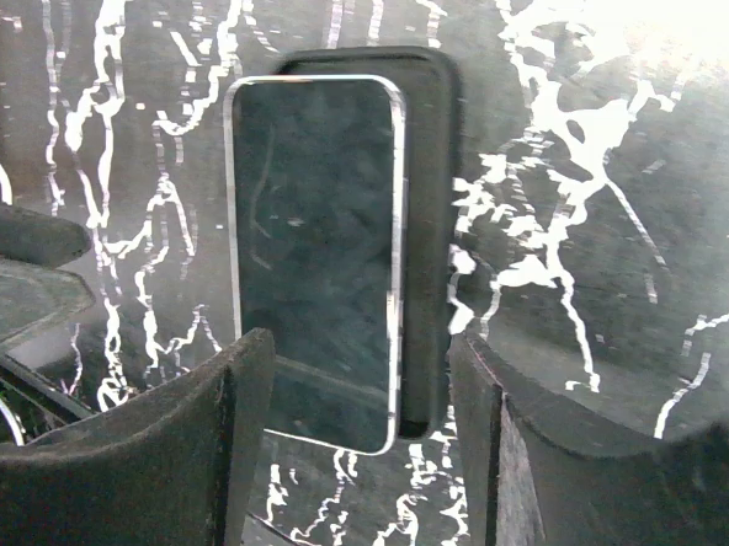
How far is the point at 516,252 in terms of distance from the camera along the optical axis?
0.184 m

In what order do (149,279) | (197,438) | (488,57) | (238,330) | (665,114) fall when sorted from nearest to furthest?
(197,438)
(665,114)
(488,57)
(238,330)
(149,279)

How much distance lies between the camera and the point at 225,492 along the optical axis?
0.095m

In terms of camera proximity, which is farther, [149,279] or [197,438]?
[149,279]

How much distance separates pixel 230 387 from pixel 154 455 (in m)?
0.035

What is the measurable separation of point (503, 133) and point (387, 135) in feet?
0.129

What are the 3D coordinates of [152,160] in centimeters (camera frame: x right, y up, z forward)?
(-10.4, 5.5, 26.6)

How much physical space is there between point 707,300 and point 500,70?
0.096 m

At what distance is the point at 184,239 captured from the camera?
0.270 metres

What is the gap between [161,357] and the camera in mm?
306

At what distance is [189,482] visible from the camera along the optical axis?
7.8cm

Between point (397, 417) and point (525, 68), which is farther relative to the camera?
point (397, 417)

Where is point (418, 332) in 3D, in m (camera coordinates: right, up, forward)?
(0.021, -0.024, 0.210)

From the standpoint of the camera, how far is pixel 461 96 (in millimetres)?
180

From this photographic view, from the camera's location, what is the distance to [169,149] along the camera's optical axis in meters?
0.258

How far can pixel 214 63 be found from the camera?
0.230 meters

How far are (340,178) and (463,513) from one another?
127mm

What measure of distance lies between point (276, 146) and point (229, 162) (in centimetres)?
2.3

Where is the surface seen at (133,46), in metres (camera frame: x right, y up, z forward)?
(-0.107, 0.105, 0.251)

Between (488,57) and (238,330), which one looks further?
(238,330)

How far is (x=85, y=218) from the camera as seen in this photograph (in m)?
0.307

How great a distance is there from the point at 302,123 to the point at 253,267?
0.063 metres

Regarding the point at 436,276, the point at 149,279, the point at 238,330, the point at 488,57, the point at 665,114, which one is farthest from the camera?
the point at 149,279
